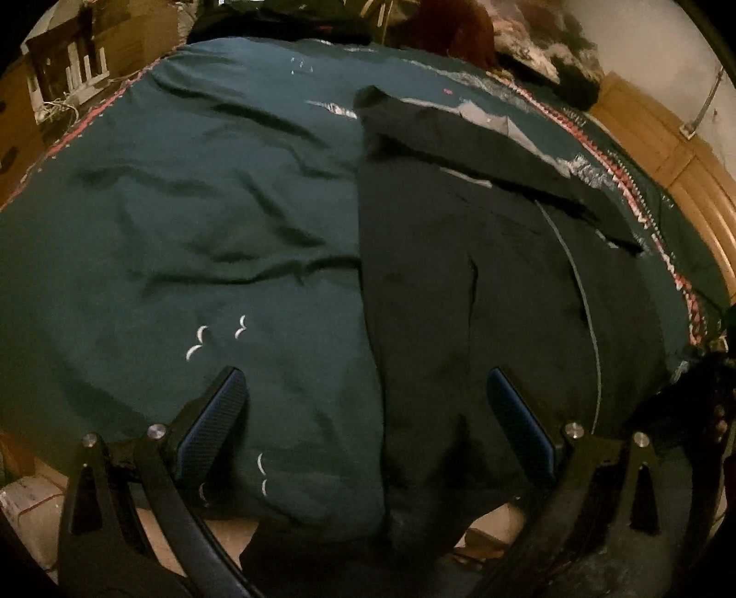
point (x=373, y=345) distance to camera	14 cm.
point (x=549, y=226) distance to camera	27 cm.
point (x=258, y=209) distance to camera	17 cm.
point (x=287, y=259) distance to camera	16 cm.
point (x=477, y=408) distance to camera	13 cm.
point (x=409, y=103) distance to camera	35 cm.
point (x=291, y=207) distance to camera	17 cm.
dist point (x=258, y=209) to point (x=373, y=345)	11 cm.
